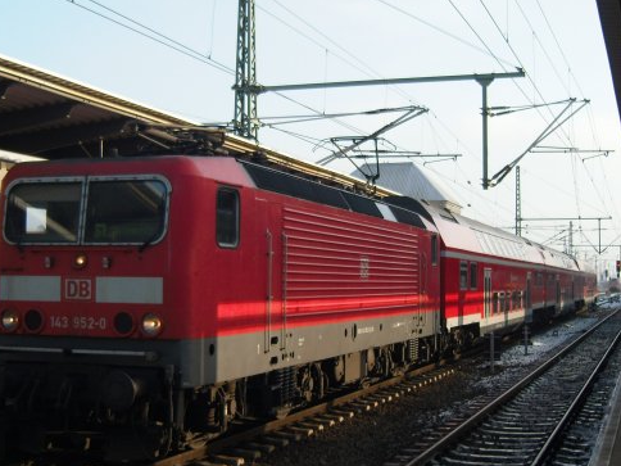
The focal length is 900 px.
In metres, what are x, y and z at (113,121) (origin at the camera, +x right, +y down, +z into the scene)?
(-3.02, -1.71, 13.82)

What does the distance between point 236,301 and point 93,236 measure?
163 centimetres

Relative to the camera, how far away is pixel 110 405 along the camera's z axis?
8.26 m

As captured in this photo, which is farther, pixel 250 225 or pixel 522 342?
pixel 522 342

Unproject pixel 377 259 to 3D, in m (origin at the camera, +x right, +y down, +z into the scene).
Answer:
(1.07, 0.43, 14.38)

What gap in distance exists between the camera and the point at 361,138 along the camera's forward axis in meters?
17.9

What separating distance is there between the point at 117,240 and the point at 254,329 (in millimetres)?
1891

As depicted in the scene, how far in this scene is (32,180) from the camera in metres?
9.56

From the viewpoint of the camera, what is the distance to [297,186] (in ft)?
37.1

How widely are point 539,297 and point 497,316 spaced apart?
9087 millimetres

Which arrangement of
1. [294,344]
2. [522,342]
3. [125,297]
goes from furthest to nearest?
[522,342] → [294,344] → [125,297]

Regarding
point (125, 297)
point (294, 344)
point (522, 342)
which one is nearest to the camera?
point (125, 297)

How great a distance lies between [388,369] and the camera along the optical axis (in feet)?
52.1

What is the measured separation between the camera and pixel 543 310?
114ft

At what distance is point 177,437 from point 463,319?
1234 centimetres

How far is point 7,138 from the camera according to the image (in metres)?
14.6

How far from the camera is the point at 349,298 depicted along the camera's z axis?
13031 millimetres

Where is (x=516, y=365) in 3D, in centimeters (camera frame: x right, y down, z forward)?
(486, 312, 2141)

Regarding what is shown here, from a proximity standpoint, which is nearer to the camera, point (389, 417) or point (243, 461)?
point (243, 461)

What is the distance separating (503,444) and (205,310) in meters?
4.63

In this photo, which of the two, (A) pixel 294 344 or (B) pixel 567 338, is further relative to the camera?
(B) pixel 567 338

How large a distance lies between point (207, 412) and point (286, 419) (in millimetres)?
2546

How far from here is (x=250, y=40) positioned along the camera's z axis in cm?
1934
